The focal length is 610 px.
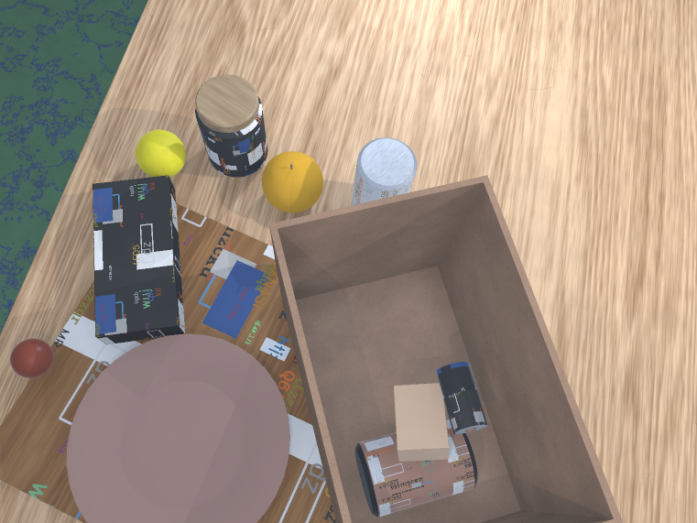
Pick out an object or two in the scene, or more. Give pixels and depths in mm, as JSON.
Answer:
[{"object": "block", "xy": [420, 422], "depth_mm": 584}, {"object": "box", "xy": [136, 260], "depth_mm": 694}, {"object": "can", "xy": [412, 477], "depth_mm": 594}, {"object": "plate", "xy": [179, 441], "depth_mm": 662}]

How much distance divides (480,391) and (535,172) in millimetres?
304

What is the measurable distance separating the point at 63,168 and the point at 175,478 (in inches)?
48.74

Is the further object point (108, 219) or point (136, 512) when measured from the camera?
point (108, 219)

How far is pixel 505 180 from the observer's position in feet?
2.636

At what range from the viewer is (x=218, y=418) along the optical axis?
67.3cm

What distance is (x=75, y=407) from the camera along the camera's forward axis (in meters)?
0.673

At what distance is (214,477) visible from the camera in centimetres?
65.1

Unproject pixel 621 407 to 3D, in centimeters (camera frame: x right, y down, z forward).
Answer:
(31.5, 16.8, 70.7)

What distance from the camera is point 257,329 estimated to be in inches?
28.12

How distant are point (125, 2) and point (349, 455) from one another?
65.92 inches

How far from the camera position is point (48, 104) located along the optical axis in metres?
1.700

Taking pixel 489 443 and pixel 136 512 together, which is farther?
pixel 489 443

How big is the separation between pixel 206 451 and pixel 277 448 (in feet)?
0.254

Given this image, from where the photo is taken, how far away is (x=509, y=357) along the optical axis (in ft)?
1.919

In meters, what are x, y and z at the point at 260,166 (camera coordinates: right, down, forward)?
(-0.112, -0.122, 0.782)

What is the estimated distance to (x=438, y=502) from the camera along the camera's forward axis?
655 millimetres

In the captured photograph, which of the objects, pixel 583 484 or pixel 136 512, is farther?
pixel 136 512
